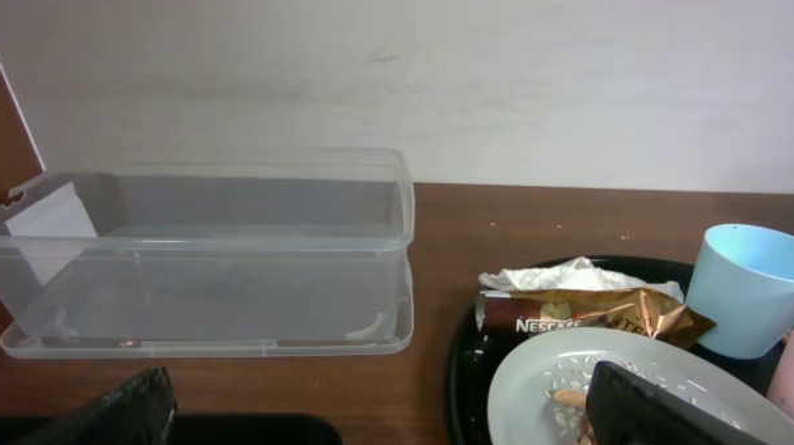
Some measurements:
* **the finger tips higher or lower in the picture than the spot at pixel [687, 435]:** Higher.
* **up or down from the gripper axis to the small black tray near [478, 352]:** Down.
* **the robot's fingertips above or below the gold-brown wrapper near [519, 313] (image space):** Below.
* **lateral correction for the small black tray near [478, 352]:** Right.
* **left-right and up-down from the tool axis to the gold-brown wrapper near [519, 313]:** 103 millimeters to the right / 124 millimeters down.
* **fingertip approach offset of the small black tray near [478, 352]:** 183 millimeters.
